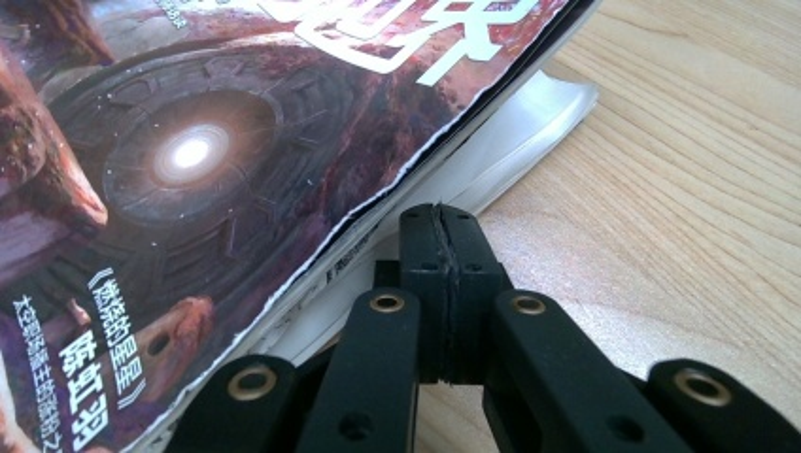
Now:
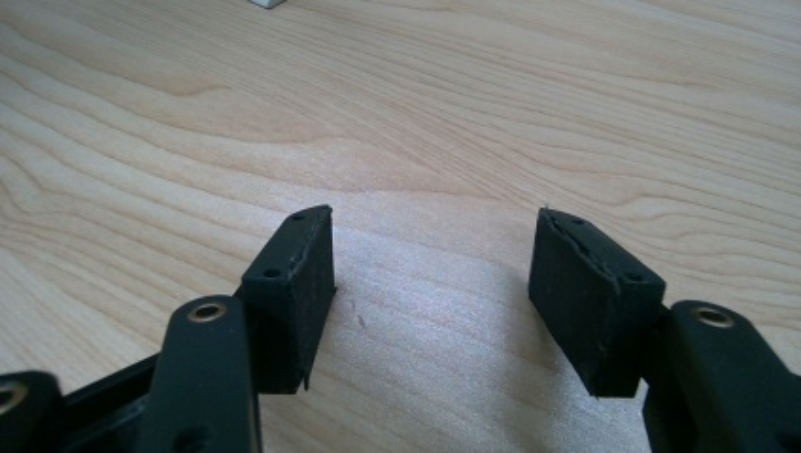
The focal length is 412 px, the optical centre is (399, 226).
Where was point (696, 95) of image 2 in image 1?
out of view
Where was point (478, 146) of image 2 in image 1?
[711, 262]
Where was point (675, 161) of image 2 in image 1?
out of view
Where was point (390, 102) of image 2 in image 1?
[606, 174]
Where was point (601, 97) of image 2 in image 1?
out of view
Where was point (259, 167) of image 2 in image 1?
hidden
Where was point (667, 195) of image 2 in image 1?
out of view
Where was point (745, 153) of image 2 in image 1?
out of view
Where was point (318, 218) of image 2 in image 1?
on the gripper
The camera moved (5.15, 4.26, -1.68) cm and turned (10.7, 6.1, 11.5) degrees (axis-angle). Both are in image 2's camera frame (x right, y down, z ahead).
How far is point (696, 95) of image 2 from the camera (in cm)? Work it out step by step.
In image 1: out of view, so can't triangulate
Depth: about 15.5 cm
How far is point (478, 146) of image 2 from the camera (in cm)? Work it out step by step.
In image 1: (711, 262)
Lens distortion: small
With the camera's turn undone = (711, 262) rotated by (-10.7, -6.1, -11.5) degrees = (660, 279)
Disparity in x = 660 - 478 = 182 px
Pixels from centre = 660 - 399 = 261 px
Depth = (focal length * move right - pixels from centre * move ahead) / disparity = (412 * 5.15 - 261 * (-1.68)) / 182 = (2121.8 - (-438.48)) / 182 = 2560.28 / 182 = 14.1 cm
